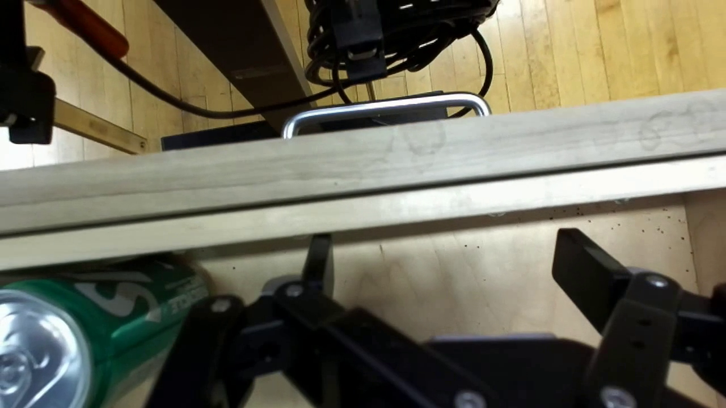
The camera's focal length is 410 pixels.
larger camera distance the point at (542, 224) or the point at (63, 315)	The point at (542, 224).
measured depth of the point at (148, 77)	96.8 centimetres.
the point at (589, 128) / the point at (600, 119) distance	0.5 centimetres.
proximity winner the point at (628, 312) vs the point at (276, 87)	The point at (628, 312).
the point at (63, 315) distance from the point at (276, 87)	46.0 centimetres.
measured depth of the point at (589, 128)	14.9 centimetres.
